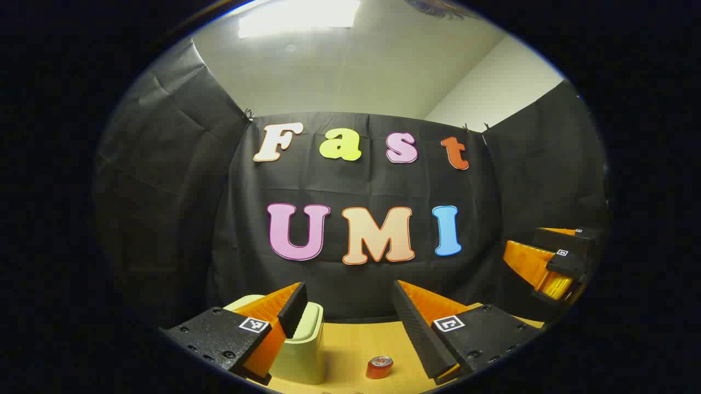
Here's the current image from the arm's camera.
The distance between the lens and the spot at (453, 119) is 142.2 cm.
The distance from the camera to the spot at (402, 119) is 92.8 cm.
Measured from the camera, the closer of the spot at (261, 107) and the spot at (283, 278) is the spot at (283, 278).
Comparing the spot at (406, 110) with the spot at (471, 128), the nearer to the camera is the spot at (471, 128).
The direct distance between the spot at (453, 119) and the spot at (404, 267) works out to 173.8 cm.
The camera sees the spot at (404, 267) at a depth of 68.9 cm.
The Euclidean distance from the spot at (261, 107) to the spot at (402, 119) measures 188.6 cm.
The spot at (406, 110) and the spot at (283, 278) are 235.8 cm apart.
